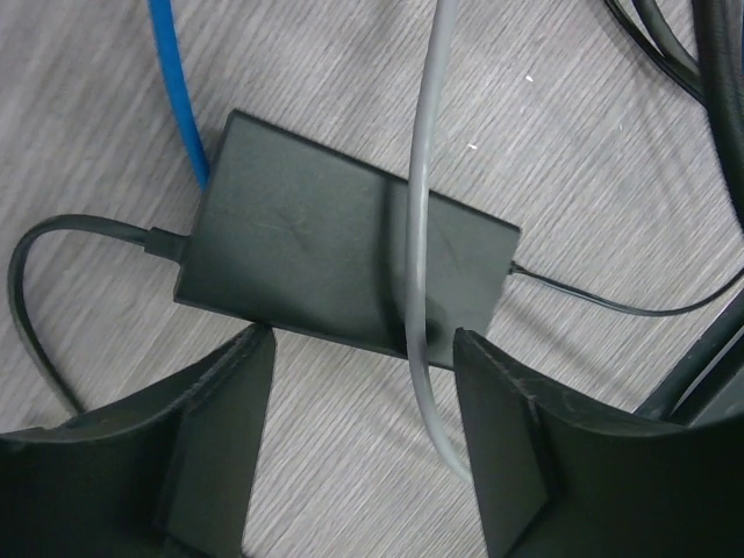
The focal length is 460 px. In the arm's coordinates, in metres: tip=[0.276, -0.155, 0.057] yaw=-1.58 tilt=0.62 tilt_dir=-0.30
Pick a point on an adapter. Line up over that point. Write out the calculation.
Adapter: at (295, 249)
Going straight down, the gripper lands at: (362, 337)
Offset right in the image: about -0.020 m
Offset up in the image: about 0.031 m
Image right, in the arm's axes = (cos(yaw), sin(yaw)) = (cos(-1.58), sin(-1.58)) = (-0.009, -1.000)
Image up, in the arm's axes = (-sin(yaw), cos(yaw)) = (1.000, -0.009)
Move = offset right * image right + offset up * image up = -0.020 * (-0.009, -1.000) + 0.031 * (1.000, -0.009) = (0.031, 0.020) m
Goal = tip + move = (0.276, -0.155) + (0.031, 0.020) = (0.307, -0.135) m
Distance to move = sqrt(0.031^2 + 0.020^2) = 0.037 m
Lined up before the move (within 0.02 m)? 0.037 >= 0.02, so no
